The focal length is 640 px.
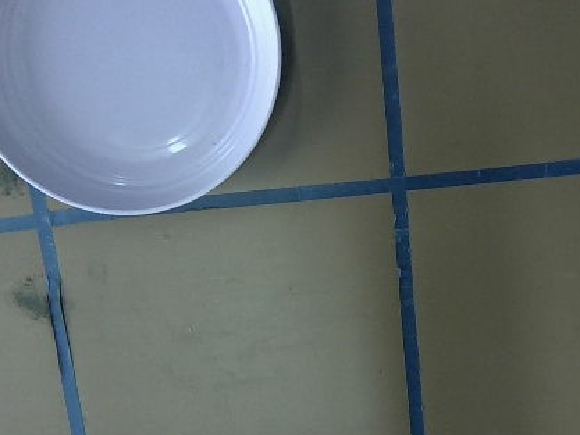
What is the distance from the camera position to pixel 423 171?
16.56 inches

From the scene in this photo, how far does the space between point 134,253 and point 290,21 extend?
7.30 inches

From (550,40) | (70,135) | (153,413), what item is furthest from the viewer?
(153,413)

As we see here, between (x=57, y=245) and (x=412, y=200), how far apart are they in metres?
0.241

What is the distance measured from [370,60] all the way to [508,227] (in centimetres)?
14.3

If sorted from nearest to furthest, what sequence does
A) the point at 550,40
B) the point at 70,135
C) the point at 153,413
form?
the point at 550,40 < the point at 70,135 < the point at 153,413

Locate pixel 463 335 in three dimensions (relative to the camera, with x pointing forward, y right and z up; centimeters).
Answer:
(43.5, 12.0, -8.2)

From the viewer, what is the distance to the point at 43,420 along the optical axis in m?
0.469

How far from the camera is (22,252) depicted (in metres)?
0.451

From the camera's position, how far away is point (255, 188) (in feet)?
1.415

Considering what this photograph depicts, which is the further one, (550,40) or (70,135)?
(70,135)

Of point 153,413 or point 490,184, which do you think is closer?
point 490,184

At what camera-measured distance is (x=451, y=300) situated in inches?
17.00

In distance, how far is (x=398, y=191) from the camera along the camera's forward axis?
1.391 ft

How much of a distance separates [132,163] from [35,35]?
0.099 m

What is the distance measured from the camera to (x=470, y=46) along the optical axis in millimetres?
406

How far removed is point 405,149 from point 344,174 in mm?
43

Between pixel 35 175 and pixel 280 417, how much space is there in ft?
0.753

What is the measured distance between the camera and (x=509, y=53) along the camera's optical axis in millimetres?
405

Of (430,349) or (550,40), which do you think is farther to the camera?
(430,349)

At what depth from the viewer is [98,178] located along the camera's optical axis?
0.430 metres

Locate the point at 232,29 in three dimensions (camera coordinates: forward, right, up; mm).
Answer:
(413, -36, 119)

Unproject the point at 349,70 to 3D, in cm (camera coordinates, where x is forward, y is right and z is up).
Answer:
(41.5, 3.9, 9.5)
